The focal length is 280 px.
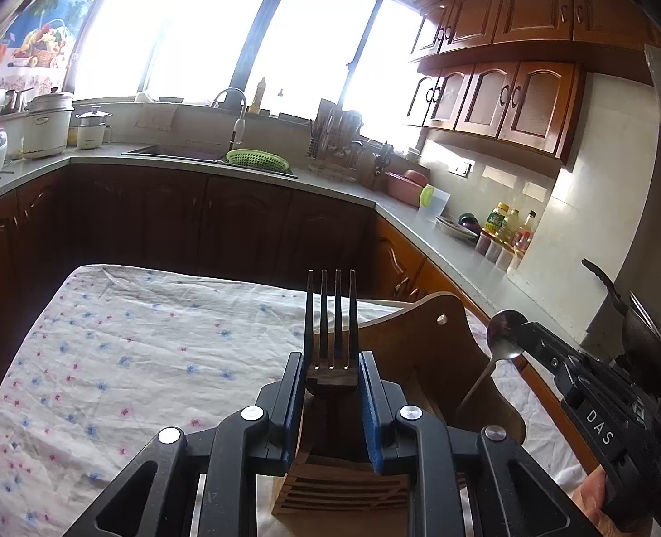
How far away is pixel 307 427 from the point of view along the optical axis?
0.360ft

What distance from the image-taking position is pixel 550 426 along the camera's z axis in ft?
0.981

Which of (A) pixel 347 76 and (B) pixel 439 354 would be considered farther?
(A) pixel 347 76

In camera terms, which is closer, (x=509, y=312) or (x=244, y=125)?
(x=509, y=312)

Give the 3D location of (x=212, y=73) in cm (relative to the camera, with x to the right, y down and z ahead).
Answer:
(-72.9, -123.5, 131.5)

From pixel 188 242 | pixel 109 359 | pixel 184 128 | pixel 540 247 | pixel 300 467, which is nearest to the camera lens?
pixel 300 467

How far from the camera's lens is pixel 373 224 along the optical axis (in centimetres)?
117.8

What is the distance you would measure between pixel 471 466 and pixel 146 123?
71.26 inches

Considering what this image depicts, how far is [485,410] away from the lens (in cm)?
15.5

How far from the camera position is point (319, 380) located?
116mm

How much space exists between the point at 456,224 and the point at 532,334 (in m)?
1.150

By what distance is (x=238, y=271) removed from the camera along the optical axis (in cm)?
119.8

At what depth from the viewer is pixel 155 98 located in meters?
1.226

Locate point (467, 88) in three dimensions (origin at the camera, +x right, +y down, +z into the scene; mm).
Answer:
(650, -883, 1021)

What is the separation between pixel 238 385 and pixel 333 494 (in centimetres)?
16.2

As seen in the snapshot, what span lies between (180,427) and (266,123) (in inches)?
60.53

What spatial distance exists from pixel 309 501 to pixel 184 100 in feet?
5.966

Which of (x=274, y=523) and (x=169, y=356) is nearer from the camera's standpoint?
(x=274, y=523)

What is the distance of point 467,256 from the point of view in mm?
870

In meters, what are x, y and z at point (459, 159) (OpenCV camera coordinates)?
(0.769, -0.669, 1.461)

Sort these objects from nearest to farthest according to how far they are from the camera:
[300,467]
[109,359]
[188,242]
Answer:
[300,467]
[109,359]
[188,242]

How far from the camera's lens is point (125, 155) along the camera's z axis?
873 mm

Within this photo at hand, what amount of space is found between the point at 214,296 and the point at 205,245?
83.8cm
